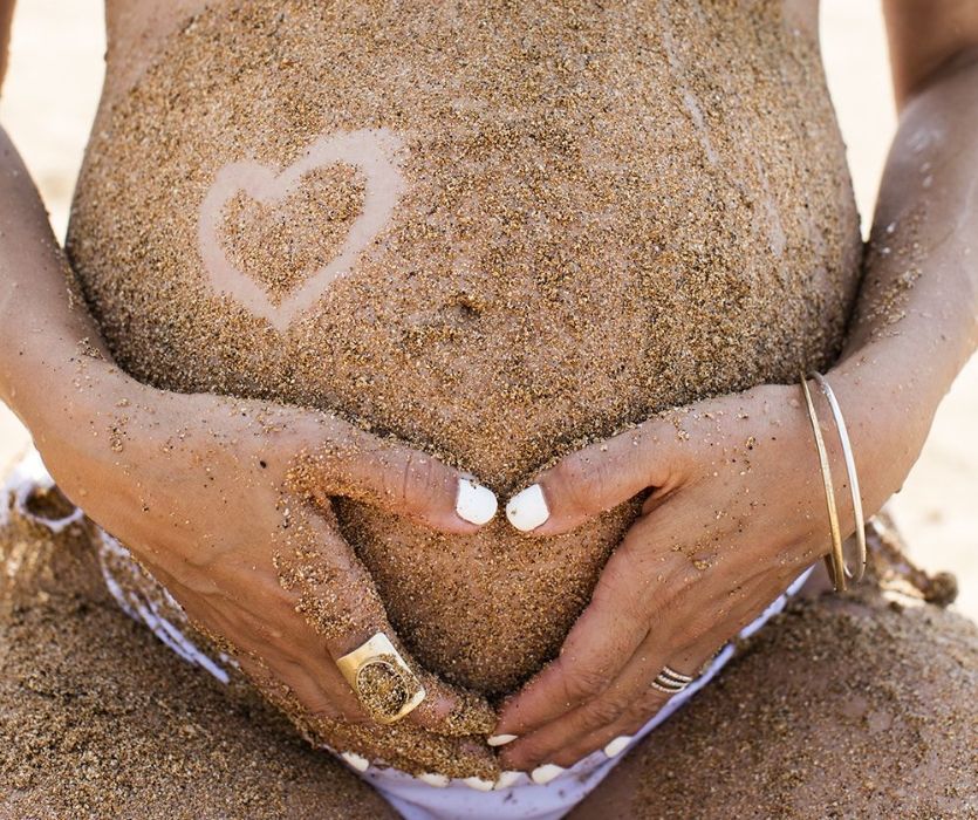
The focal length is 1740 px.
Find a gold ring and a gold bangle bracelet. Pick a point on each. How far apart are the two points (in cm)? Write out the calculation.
Gold ring: at (382, 680), depth: about 51.4 cm
Gold bangle bracelet: at (829, 494), depth: about 52.7 cm
Offset in the image plane: about 14.6 cm
Depth offset = 52.7 - 51.4 = 1.3 cm
Total distance = sqrt(offset in the image plane^2 + depth offset^2) = sqrt(14.6^2 + 1.3^2) = 14.7 cm
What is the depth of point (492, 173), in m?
0.52
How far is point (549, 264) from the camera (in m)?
0.52
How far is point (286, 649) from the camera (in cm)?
52.8
